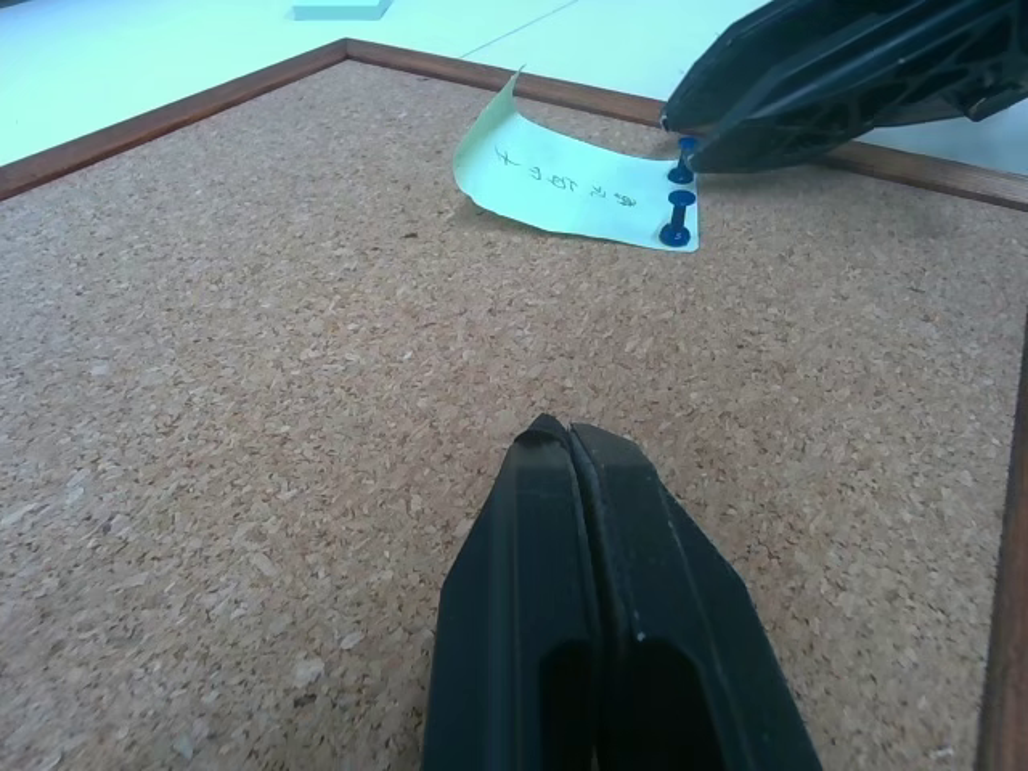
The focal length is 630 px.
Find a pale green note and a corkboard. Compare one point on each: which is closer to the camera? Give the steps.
Pale green note: pixel (526, 172), depth ≈ 19.8 cm
Corkboard: pixel (280, 354), depth ≈ 14.7 cm
Compare the depths: 14.7 < 19.8
Closer to the camera: corkboard
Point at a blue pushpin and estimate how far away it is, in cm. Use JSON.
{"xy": [677, 233], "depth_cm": 17.9}
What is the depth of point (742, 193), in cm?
20.0
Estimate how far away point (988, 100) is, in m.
0.171
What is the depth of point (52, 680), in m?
0.094
